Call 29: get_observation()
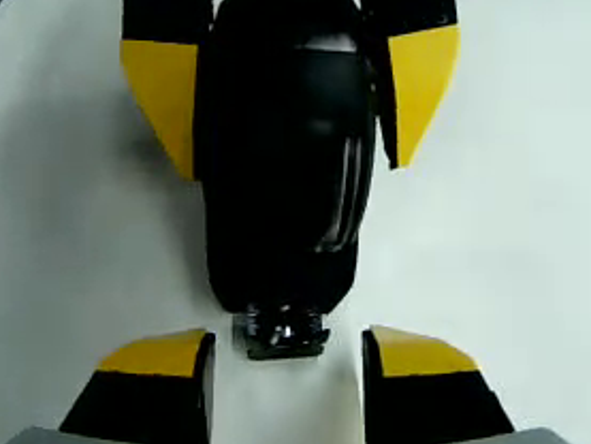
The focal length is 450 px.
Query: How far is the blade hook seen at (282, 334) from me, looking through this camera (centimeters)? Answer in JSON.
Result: {"estimate_cm": 13.5}
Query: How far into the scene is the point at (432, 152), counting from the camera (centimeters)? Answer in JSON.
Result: {"estimate_cm": 19.5}
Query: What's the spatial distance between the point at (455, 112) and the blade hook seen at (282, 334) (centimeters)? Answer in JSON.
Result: {"estimate_cm": 14.1}
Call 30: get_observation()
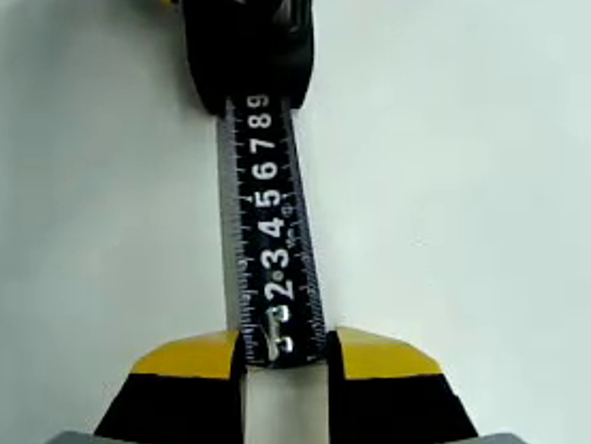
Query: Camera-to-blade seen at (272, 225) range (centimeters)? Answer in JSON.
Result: {"estimate_cm": 14.0}
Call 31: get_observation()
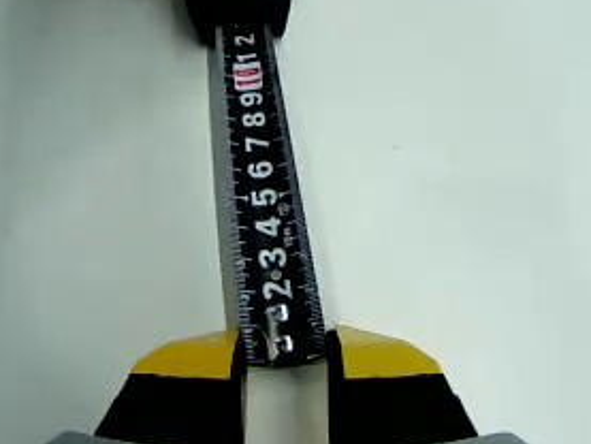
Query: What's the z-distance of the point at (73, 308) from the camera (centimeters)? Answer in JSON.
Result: {"estimate_cm": 13.6}
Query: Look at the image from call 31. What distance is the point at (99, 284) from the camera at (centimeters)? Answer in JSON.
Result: {"estimate_cm": 13.9}
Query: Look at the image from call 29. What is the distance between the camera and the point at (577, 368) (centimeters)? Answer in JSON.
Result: {"estimate_cm": 14.6}
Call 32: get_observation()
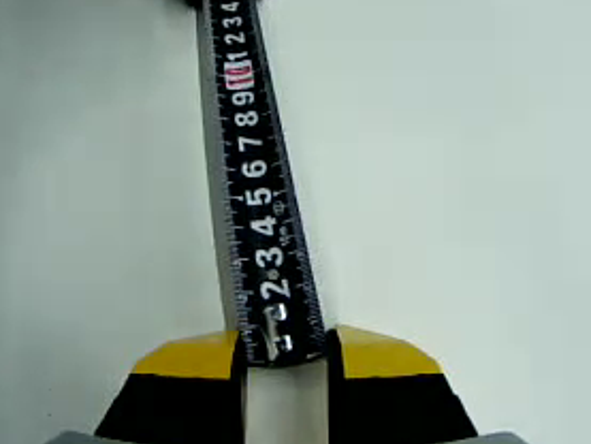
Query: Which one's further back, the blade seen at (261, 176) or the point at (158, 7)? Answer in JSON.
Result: {"estimate": "point at (158, 7)"}
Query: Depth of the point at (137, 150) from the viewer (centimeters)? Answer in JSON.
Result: {"estimate_cm": 15.9}
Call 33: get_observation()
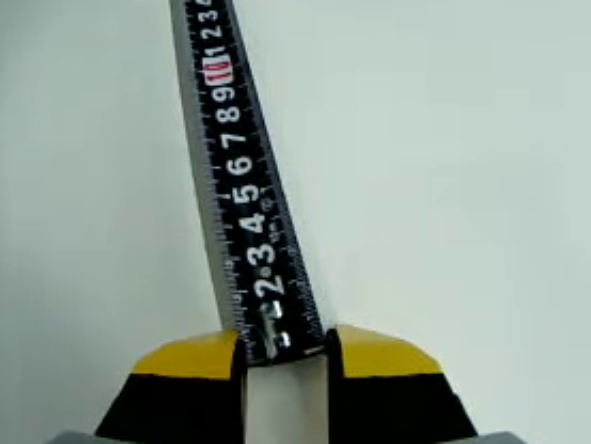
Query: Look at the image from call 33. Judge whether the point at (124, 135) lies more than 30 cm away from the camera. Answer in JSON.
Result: {"estimate": false}
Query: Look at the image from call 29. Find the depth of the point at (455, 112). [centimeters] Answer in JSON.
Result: {"estimate_cm": 21.0}
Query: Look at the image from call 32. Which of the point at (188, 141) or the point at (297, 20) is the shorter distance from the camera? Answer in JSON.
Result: {"estimate": "point at (188, 141)"}
